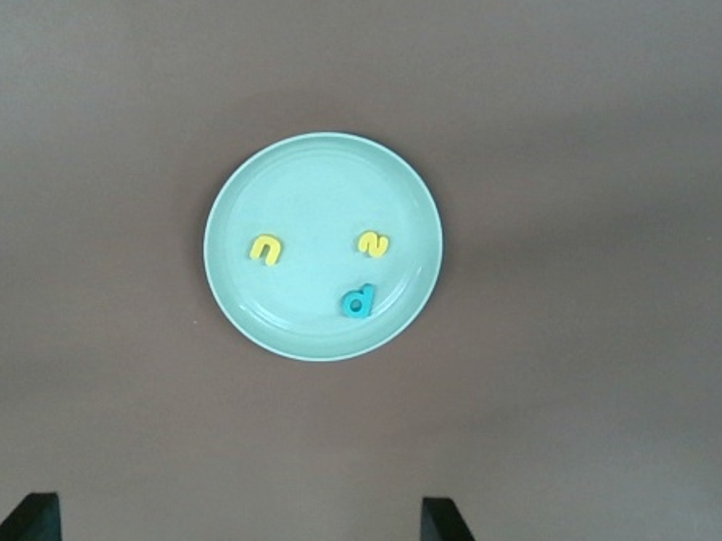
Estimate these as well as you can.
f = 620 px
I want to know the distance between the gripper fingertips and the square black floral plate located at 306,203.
Not in view
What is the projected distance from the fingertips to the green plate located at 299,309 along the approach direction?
38.8 cm
